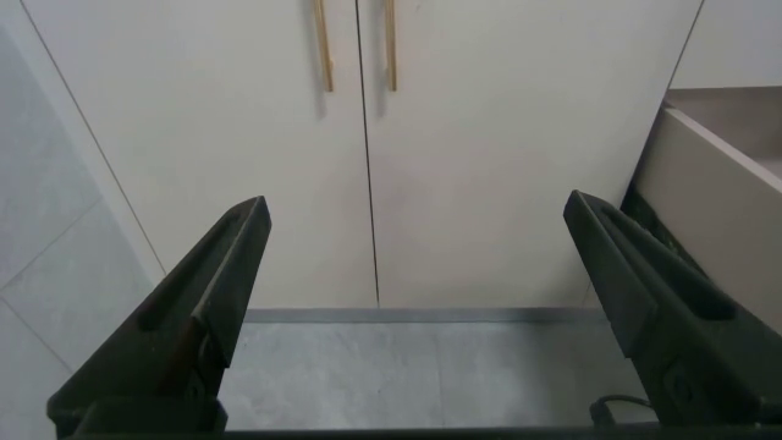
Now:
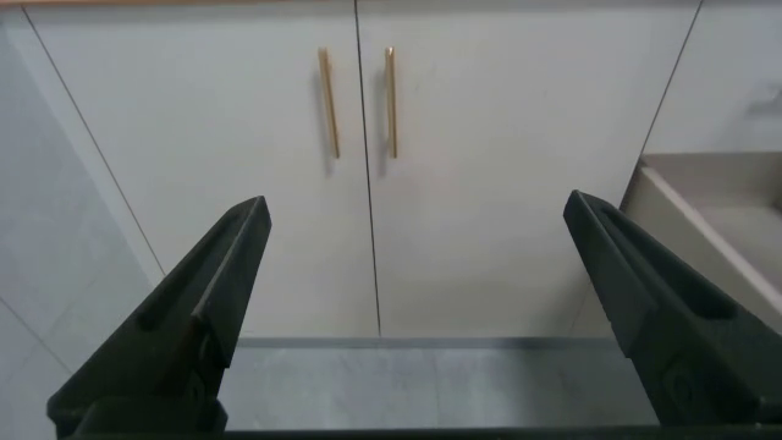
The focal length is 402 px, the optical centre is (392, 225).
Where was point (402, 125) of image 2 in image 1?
[402, 54]
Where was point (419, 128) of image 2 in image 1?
[421, 59]
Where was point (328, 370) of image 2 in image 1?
[323, 346]
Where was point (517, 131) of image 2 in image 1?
[530, 62]
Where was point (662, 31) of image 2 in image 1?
out of view
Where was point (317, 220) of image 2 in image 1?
[309, 171]
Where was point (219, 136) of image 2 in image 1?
[200, 69]
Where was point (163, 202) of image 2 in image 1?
[141, 149]
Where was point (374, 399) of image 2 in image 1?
[372, 375]
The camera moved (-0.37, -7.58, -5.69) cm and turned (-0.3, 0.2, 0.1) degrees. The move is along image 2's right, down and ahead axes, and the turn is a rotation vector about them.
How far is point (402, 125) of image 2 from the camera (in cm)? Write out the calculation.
Match in image 1: (402, 54)
Lens distortion: small
Corrected for the turn = (402, 54) rotated by (0.3, -0.2, -0.1) degrees = (400, 52)
Shift in y = 52 − 125 = -73 px
Pixels from centre = 52 − 225 = -173 px
Depth = (focal length × move down − pixels from centre × move ahead) ÷ shift = (402 × (-7.58) − (-173) × (-5.69)) ÷ (-73) = (-3047.16 − 984.37) ÷ (-73) = -4031.53 ÷ (-73) = 55.2 cm
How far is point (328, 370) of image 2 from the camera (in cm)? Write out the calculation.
Match in image 1: (323, 346)
Lens distortion: small
Corrected for the turn = (323, 346) rotated by (0.3, -0.2, -0.1) degrees = (322, 344)
Shift in y = 344 − 370 = -26 px
Pixels from centre = 344 − 225 = 119 px
Depth = (focal length × move down − pixels from centre × move ahead) ÷ shift = (402 × (-7.58) − 119 × (-5.69)) ÷ (-26) = (-3047.16 − (-677.11)) ÷ (-26) = -2370.05 ÷ (-26) = 91.2 cm
